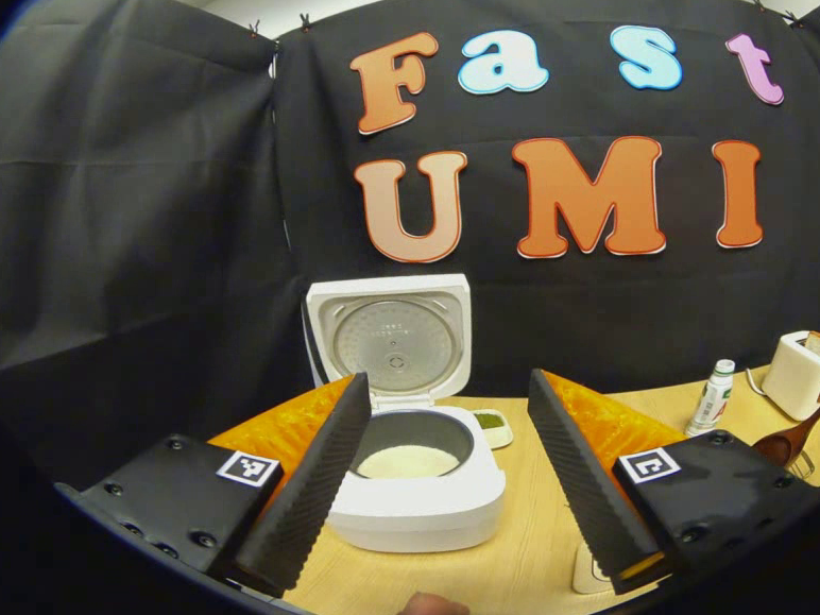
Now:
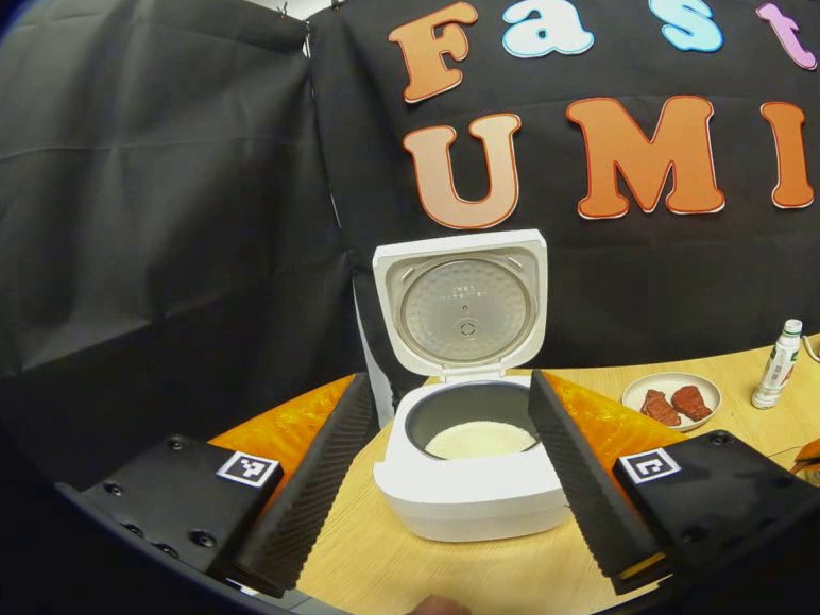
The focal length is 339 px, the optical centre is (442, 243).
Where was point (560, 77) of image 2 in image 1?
[510, 115]
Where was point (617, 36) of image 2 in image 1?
[573, 73]
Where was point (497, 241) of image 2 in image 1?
[423, 285]
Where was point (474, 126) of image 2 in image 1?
[422, 162]
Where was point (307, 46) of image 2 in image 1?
[273, 67]
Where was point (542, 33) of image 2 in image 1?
[498, 69]
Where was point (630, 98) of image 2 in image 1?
[577, 138]
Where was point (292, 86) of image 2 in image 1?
[254, 109]
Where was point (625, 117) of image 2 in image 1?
[570, 158]
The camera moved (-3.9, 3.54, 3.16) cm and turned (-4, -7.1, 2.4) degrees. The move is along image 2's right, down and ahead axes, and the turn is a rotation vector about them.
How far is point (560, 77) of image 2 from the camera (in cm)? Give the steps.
Match in image 1: (510, 115)
Lens distortion: too large to triangulate
Depth by eye ≈ 68.8 cm
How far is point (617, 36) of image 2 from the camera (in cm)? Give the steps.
Match in image 1: (573, 73)
Lens distortion: too large to triangulate
Depth by eye ≈ 59.7 cm
